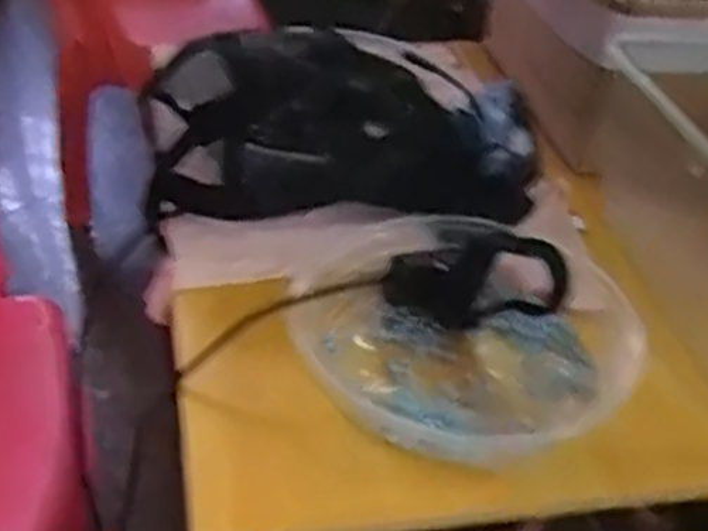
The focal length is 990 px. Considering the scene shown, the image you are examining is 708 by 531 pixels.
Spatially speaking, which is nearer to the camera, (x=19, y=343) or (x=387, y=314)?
(x=387, y=314)

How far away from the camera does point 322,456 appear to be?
601 mm

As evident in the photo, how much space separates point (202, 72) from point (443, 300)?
38.7cm

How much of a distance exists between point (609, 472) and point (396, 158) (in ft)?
1.175

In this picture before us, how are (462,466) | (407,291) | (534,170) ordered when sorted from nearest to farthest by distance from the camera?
(462,466) < (407,291) < (534,170)

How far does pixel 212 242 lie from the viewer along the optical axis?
2.669 feet

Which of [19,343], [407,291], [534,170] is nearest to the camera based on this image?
[407,291]

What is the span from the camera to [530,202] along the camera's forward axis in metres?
0.861

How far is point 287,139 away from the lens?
0.896 meters

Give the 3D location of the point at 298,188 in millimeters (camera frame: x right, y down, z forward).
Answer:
(-46, -65, 838)

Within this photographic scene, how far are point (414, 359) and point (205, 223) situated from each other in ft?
0.785

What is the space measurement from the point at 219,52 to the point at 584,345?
0.473m

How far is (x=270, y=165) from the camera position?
819 mm

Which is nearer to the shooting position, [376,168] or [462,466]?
[462,466]

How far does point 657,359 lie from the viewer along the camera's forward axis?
59.9cm

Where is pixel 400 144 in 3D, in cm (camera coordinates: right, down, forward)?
(4.0, -10.4, 85.4)

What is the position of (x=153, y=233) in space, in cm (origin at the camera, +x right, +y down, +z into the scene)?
(-18.3, -2.9, 91.0)

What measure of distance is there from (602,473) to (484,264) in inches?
6.50

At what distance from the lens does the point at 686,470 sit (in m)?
0.618

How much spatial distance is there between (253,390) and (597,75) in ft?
1.536

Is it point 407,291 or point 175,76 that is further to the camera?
point 175,76

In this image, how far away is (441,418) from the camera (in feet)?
2.002

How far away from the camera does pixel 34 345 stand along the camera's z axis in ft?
4.105
